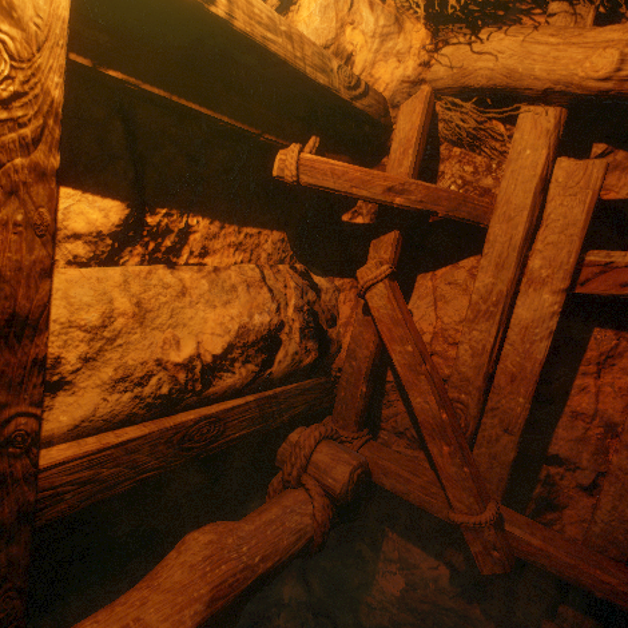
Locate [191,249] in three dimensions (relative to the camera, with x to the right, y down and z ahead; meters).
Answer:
(-0.64, -0.35, 2.35)

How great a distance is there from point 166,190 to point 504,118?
210 cm

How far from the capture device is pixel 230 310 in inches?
95.5

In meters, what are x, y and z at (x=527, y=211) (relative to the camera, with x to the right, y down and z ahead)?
(1.25, -0.60, 2.39)

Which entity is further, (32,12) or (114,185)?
(114,185)

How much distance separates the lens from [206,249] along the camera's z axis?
2.42m

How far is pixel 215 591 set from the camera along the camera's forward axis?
6.46 feet

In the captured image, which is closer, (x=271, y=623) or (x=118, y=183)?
(x=118, y=183)

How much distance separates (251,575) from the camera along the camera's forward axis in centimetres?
213

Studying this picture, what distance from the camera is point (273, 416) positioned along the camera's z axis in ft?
8.95

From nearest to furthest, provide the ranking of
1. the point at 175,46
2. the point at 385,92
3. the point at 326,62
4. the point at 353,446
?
the point at 175,46 < the point at 326,62 < the point at 385,92 < the point at 353,446

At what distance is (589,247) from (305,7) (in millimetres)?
2167

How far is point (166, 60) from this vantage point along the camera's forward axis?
170 cm

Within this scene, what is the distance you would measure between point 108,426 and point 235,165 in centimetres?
144

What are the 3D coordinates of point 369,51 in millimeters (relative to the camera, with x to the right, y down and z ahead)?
(322, -1481, 2374)

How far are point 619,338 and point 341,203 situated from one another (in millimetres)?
2019

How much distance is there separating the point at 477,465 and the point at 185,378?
6.11 ft

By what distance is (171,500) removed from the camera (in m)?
2.73

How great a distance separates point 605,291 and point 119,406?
2.53 m

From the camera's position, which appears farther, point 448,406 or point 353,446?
point 353,446

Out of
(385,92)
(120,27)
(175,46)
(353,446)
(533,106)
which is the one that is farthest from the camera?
(353,446)

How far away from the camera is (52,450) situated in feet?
5.80

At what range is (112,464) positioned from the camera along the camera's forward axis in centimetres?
192
